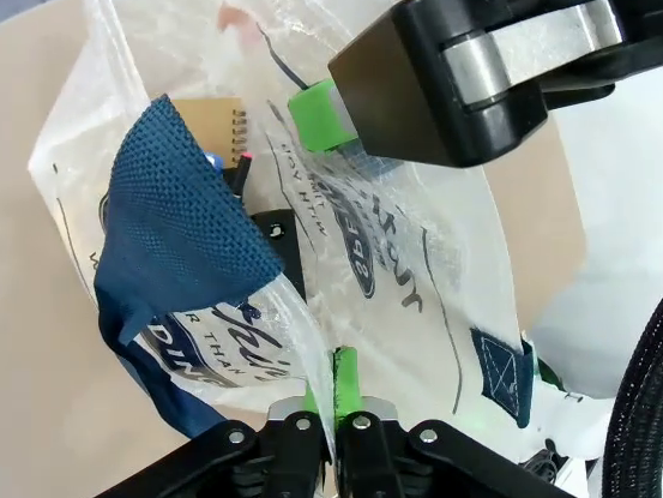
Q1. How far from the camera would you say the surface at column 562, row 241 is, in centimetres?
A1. About 66.6 centimetres

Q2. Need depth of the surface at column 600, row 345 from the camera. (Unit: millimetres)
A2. About 1355 millimetres

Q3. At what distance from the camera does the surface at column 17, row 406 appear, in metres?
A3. About 0.297 metres

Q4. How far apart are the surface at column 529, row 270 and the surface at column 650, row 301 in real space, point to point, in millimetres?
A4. About 851 millimetres

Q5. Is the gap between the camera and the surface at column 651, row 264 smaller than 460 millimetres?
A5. No

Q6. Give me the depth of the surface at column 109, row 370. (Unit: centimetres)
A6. About 34.3 centimetres

